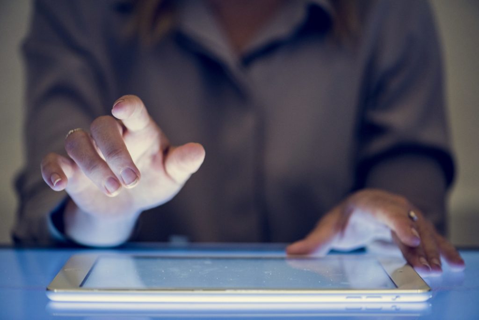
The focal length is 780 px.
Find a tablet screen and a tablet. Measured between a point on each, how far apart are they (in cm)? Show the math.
Tablet screen: pixel (236, 272), depth ≈ 50.9 cm
Tablet: pixel (236, 279), depth ≈ 49.1 cm
Gap across the image ≈ 0.2 cm
Depth gap = 50.9 − 49.1 = 1.8 cm
Total distance = √(gap across the image² + depth gap²) = √(0.2² + 1.8²) = 1.8 cm
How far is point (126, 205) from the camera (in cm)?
58.1
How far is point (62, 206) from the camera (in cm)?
63.2
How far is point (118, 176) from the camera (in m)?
0.497
